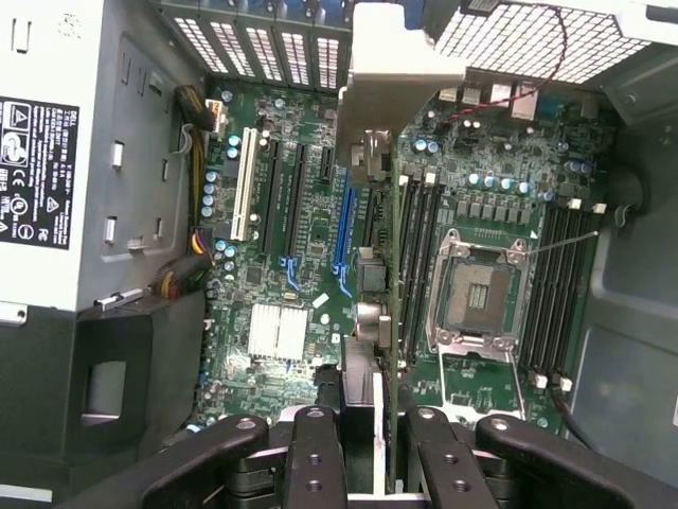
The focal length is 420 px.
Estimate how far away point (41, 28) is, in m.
0.182
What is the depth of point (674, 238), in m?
0.269
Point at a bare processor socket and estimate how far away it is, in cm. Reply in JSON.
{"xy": [477, 292], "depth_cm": 33.9}
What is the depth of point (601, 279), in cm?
33.3
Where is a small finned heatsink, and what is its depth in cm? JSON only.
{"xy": [279, 331], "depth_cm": 33.4}
